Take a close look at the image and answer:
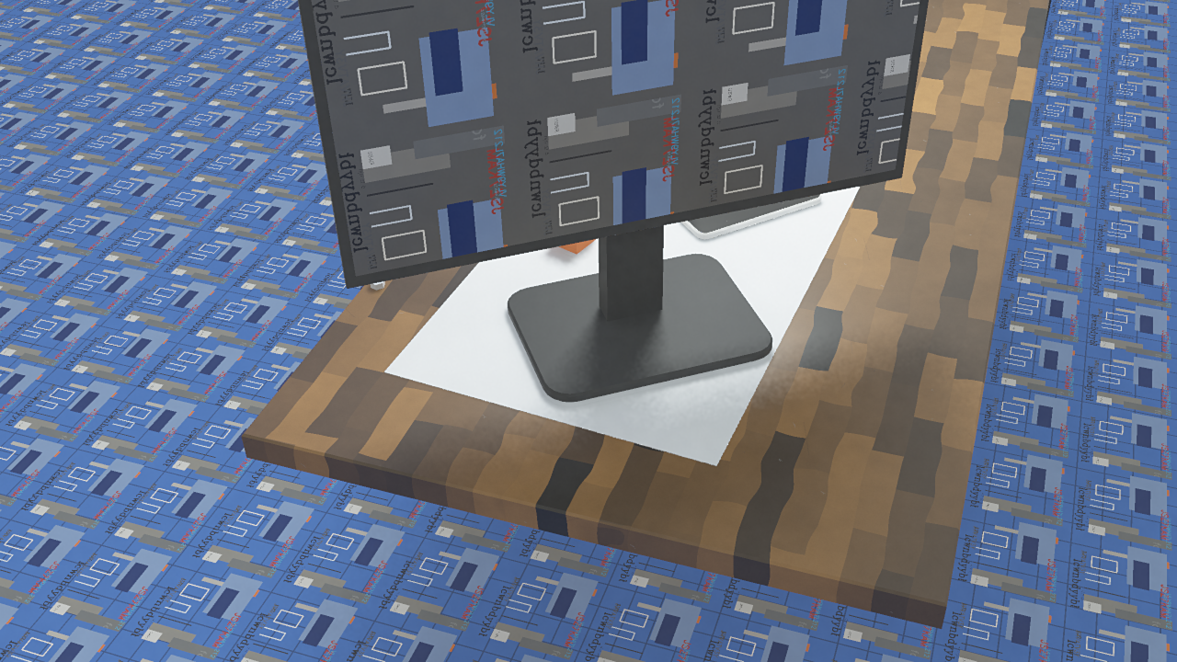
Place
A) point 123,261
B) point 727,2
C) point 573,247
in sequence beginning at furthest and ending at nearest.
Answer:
point 123,261
point 573,247
point 727,2

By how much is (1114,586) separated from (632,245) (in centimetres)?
118.4

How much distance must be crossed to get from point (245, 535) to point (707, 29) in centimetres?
133.9

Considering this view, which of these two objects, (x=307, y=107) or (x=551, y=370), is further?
(x=307, y=107)

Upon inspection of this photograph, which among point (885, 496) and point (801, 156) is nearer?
point (885, 496)

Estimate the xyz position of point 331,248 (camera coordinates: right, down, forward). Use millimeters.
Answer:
(-538, -172, 2715)

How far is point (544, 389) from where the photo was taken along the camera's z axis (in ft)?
3.773

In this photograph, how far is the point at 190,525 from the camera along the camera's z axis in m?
2.097

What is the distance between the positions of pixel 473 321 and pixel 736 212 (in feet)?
1.034

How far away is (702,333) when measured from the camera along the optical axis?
1.200 meters

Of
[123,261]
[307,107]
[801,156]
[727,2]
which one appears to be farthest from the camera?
[307,107]

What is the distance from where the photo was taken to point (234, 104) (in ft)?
10.582

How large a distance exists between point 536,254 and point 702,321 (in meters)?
0.206

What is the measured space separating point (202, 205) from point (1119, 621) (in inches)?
79.36

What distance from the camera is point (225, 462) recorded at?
2.212 m

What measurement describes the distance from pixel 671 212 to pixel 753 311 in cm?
14.0

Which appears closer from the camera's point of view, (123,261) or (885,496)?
(885,496)

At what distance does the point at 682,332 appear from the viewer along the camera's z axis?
3.943 feet

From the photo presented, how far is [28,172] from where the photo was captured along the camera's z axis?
117.53 inches

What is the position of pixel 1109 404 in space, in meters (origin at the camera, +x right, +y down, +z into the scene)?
(0.918, 0.129, 2.283)

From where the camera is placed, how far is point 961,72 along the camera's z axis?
1.621m

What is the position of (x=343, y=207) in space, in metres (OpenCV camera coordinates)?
(-0.198, -0.100, 1.045)

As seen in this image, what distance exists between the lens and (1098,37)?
11.230ft
